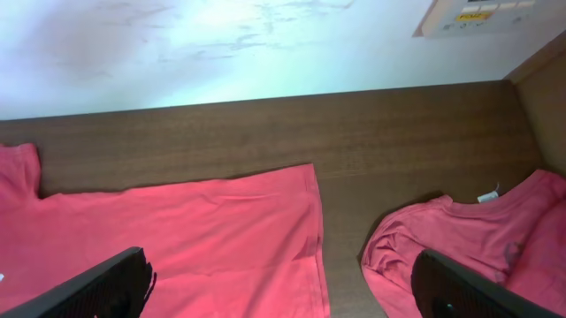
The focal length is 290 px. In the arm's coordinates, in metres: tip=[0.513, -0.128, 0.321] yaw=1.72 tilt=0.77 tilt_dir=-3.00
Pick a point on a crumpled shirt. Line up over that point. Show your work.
Crumpled shirt: pixel (460, 230)
Spot straight below the gripper: (277, 261)
Error right in the picture ≈ 0.264 m
Error up in the picture ≈ 0.043 m
Picture right, in the arm's axes = (cos(yaw), sin(yaw)) = (cos(1.72), sin(1.72)) = (-0.149, 0.989)
Picture up, in the arm's axes = (-sin(yaw), cos(yaw)) = (-0.989, -0.149)
Move = error right × picture right + error up × picture up = 0.264 × (-0.149, 0.989) + 0.043 × (-0.989, -0.149) = (-0.082, 0.255) m
Goal = tip + move = (0.513, -0.128) + (-0.082, 0.255) = (0.431, 0.127) m
Length of the move = √((-0.082)² + 0.255²) = 0.268 m
Lined up before the move (within 0.02 m)? 0.268 ≥ 0.02, so no
